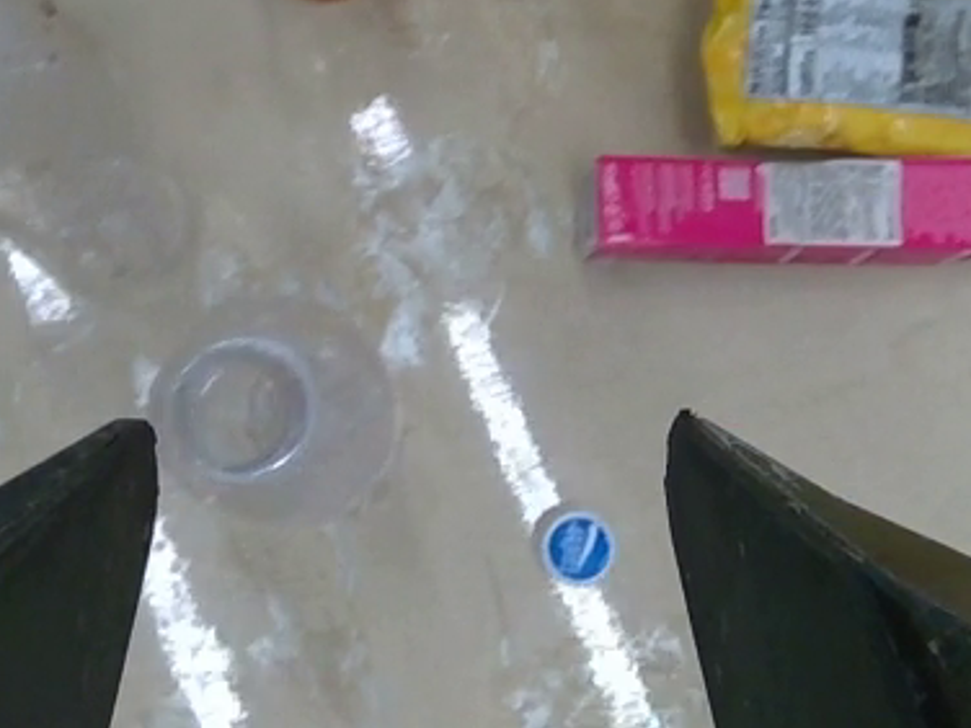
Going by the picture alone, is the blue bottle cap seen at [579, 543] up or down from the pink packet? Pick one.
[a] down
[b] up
a

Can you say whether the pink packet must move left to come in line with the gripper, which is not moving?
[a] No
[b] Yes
b

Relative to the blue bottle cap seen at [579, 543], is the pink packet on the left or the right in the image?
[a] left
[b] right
b

